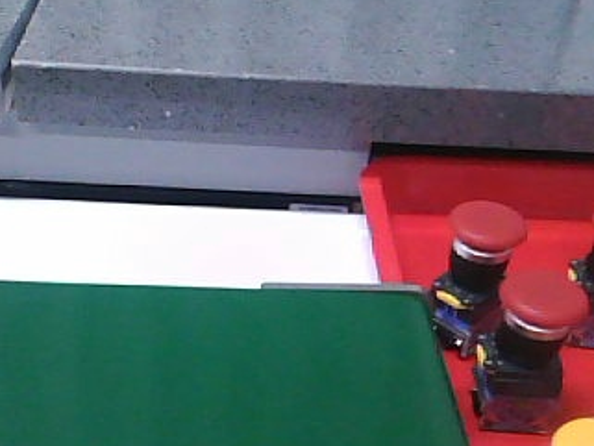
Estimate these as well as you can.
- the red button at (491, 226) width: 3.5cm
